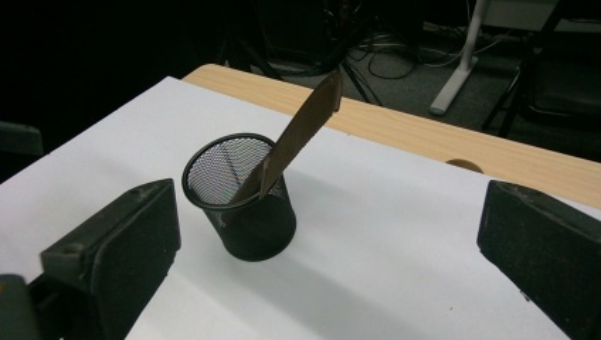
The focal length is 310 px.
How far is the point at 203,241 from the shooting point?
1.103 ft

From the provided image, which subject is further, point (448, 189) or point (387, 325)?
point (448, 189)

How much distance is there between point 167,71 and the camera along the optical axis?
145.1cm

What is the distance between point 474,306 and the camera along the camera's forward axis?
25.6 centimetres

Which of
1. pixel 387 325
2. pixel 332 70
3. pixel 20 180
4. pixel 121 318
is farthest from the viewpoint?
pixel 332 70

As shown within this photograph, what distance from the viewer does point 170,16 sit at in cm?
137.5

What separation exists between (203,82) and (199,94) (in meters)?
0.079

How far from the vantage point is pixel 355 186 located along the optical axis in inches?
14.10

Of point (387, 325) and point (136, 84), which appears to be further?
point (136, 84)

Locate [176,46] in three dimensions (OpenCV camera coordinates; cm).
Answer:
(-58.5, -58.5, 145.3)

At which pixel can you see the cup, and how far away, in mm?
(244, 213), 249 mm

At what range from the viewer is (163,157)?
44.0cm

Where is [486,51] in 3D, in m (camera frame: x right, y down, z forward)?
(1.007, -0.634, 1.647)

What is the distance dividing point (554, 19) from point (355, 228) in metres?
0.700

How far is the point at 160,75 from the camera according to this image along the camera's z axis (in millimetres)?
1422

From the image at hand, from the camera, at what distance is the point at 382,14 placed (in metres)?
1.796
